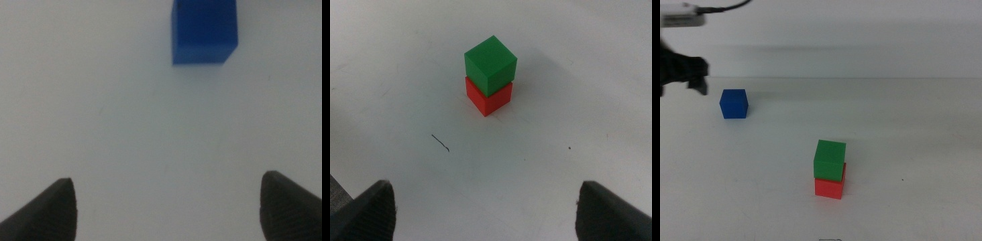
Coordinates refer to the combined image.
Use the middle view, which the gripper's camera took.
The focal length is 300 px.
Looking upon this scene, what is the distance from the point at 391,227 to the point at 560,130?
0.377 metres

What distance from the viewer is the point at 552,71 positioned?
1.671 feet

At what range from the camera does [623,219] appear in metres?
0.090

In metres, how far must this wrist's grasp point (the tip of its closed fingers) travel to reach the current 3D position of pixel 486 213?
0.296

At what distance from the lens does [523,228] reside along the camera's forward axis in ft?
1.293

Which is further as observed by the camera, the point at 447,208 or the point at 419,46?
the point at 419,46

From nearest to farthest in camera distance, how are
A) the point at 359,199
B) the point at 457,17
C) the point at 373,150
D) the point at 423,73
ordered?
the point at 359,199
the point at 373,150
the point at 423,73
the point at 457,17

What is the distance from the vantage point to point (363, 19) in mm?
548

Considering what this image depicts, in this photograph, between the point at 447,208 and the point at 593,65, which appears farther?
the point at 593,65

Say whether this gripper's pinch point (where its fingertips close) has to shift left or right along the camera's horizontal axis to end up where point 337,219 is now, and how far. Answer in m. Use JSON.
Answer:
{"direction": "left", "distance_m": 0.040}

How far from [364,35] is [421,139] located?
0.771 feet

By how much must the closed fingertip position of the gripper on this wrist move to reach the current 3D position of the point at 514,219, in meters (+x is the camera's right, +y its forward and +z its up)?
(0.032, 0.280, -0.096)

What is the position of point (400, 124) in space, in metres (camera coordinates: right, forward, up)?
(-0.139, 0.455, -0.006)

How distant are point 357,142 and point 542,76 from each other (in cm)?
30.8

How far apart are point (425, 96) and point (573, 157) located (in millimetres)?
242

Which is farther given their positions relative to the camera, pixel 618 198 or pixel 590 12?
pixel 590 12

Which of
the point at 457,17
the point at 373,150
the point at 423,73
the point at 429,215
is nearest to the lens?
the point at 429,215

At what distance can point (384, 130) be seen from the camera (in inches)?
17.68

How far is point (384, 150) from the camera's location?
434 millimetres

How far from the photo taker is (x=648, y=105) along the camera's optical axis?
0.486 m

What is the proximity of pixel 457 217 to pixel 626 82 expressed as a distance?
337 mm

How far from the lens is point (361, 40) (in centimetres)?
52.6

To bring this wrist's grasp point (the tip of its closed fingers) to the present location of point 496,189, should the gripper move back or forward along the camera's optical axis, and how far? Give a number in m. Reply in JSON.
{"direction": "forward", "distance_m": 0.297}

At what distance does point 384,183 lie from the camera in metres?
0.106

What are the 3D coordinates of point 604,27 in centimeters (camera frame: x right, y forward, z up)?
(19.9, 55.7, 16.5)

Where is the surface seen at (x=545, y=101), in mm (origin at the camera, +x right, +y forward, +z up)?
(84, 481, 29)

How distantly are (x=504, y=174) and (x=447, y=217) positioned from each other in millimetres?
96
